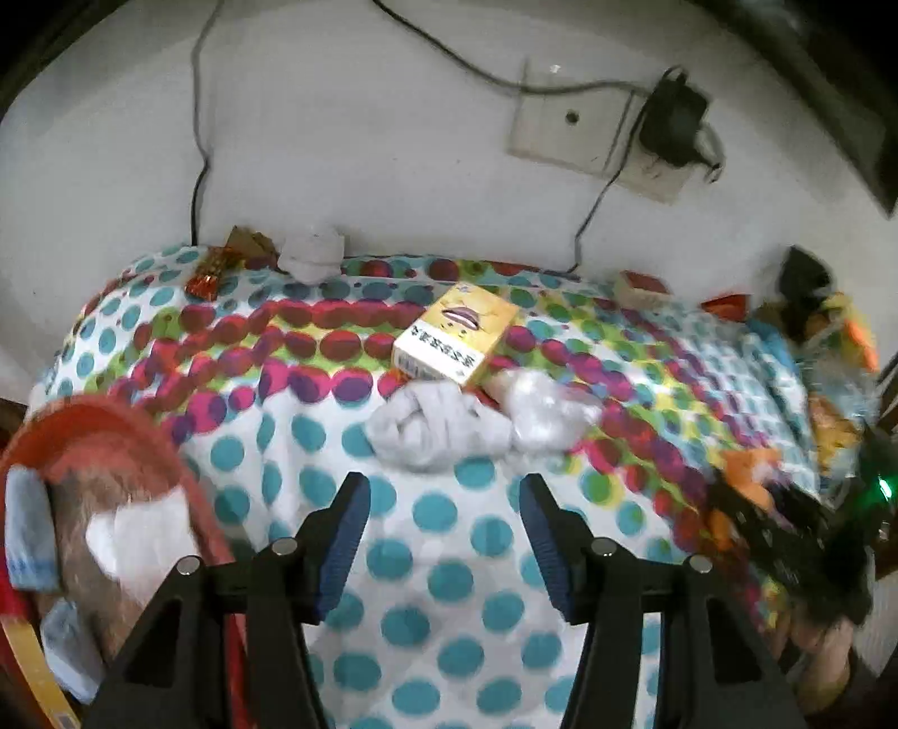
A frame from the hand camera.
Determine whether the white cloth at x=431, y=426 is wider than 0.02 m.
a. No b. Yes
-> b
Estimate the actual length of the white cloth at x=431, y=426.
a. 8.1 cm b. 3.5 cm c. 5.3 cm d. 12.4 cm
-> a
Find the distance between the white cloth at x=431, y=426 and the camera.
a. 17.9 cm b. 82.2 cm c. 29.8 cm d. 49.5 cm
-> a
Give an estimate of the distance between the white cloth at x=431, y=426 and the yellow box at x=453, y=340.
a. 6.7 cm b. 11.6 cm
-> a
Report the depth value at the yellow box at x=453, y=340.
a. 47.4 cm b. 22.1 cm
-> b
